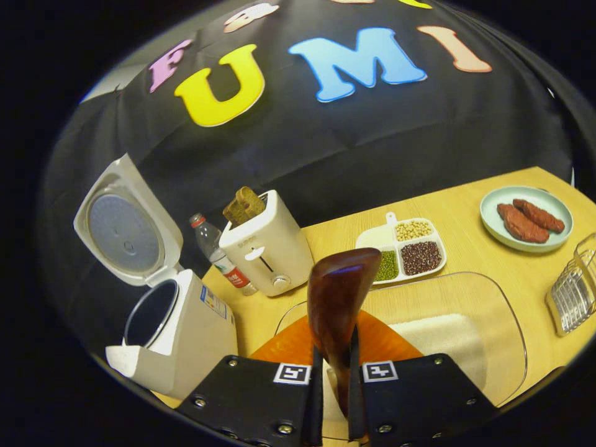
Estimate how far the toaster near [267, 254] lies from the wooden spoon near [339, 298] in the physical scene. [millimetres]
245 millimetres.
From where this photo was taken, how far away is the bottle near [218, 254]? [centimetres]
36.1 centimetres.
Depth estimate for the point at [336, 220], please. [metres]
0.536 metres.
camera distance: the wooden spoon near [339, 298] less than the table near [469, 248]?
Yes.
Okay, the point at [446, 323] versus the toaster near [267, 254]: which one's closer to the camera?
The point at [446, 323].
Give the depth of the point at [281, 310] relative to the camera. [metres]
0.327 metres.
